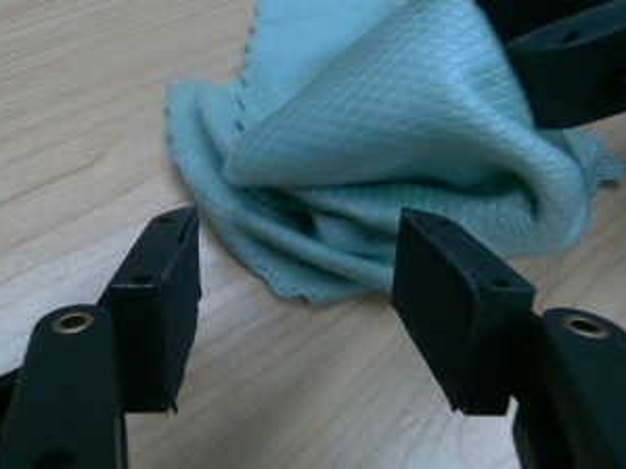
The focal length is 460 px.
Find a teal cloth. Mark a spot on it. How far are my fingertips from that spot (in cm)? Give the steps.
Where the fingertips would meet: pixel (292, 248), depth ≈ 11.4 cm
Teal cloth: pixel (369, 122), depth ≈ 9.9 cm
Forward = object depth − fingertip depth = 9.9 − 11.4 = -1.5 cm
Right of the fingertips ≈ 1.6 cm
Down from the fingertips ≈ -2.8 cm
Distance = √(forward² + right² + down²) = √((-1.5)² + 1.6² + (-2.8)²) = 3.6 cm
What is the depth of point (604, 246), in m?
0.15
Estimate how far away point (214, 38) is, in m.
0.18
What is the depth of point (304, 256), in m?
0.13
